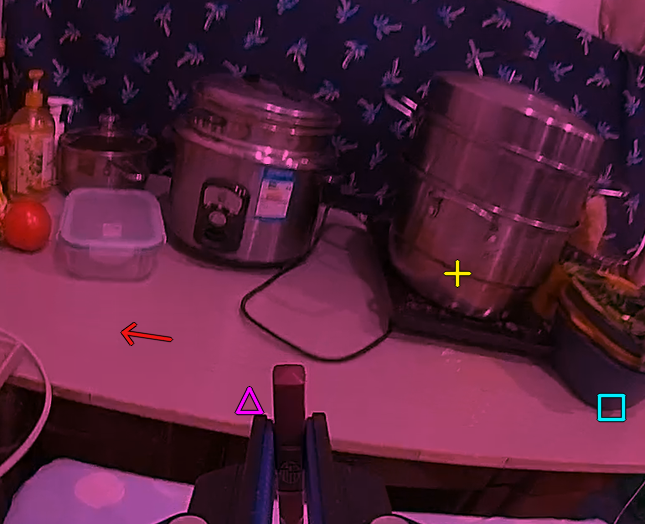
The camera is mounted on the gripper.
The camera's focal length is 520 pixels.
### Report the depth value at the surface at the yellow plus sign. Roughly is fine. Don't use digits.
seventy-one centimetres

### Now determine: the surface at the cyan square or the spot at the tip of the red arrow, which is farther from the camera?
the surface at the cyan square

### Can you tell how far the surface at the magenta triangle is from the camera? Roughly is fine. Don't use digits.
fifty-four centimetres

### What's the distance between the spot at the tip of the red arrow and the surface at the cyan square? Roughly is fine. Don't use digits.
seventy-one centimetres

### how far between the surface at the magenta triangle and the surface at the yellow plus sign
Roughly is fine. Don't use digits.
thirty-five centimetres

